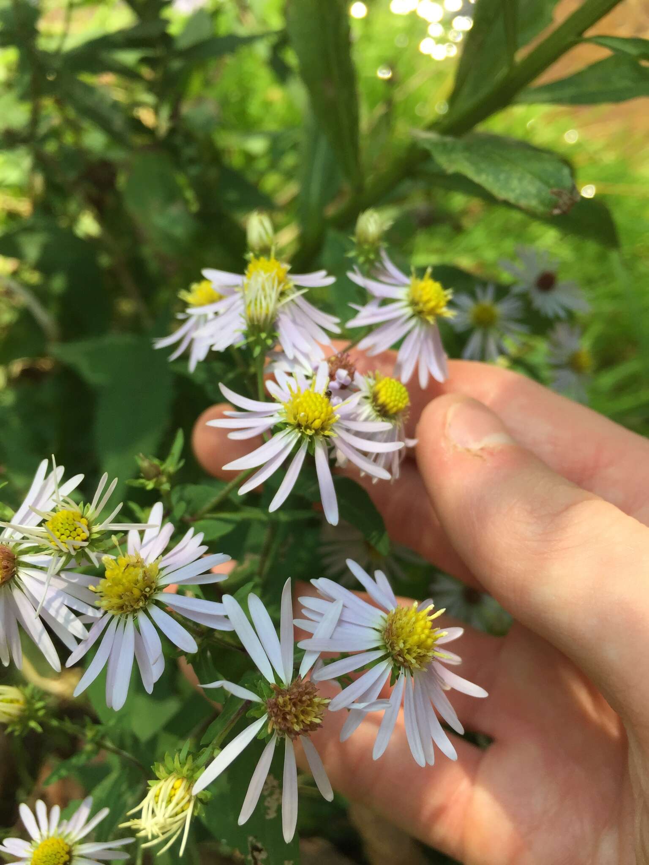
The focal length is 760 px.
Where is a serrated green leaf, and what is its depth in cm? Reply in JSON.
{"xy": [507, 170], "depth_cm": 12.1}
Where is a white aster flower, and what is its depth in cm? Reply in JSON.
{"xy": [274, 704], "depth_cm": 9.0}
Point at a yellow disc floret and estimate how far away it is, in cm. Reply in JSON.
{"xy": [127, 583], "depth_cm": 9.3}
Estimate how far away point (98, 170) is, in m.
0.168
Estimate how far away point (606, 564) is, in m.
0.096
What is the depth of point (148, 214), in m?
0.151
